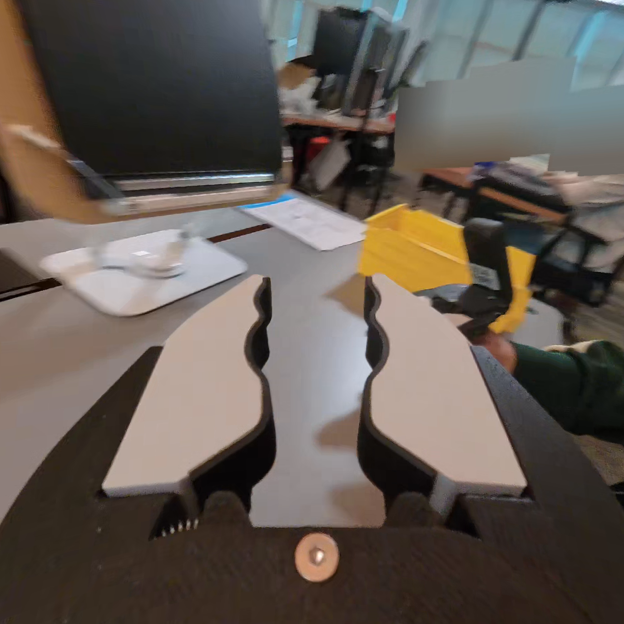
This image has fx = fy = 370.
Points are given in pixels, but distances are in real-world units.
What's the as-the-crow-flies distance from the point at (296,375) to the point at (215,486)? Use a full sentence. The distance separating the point at (296,375) and the point at (215,486) is roughly 0.354 metres.
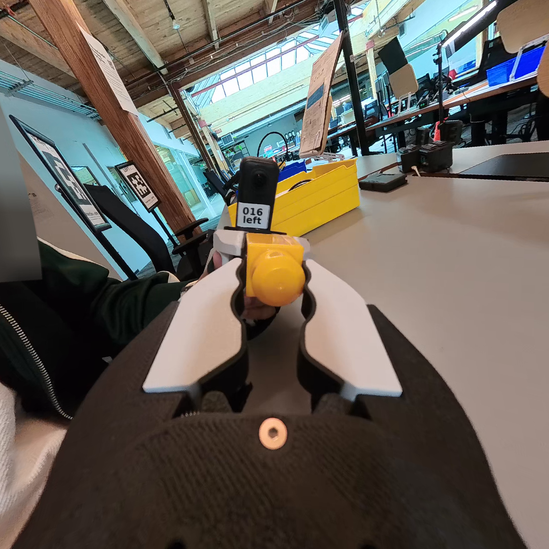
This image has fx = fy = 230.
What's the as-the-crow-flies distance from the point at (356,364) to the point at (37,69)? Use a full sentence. The distance separating the point at (356,364) and the point at (37,69) is roughly 5.934 metres.
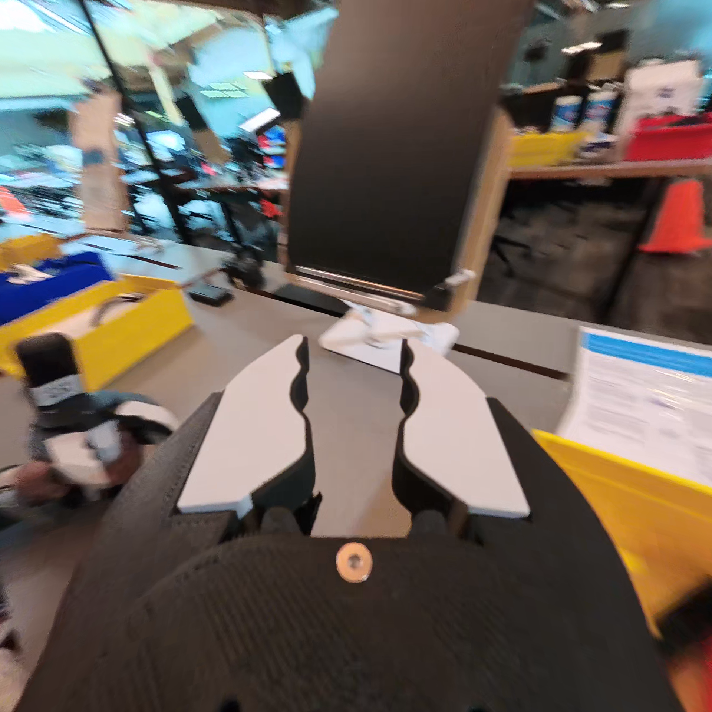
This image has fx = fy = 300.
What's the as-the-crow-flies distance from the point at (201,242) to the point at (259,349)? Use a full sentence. The distance separating the point at (201,242) and the point at (259,349) is roughly 3.723 metres.
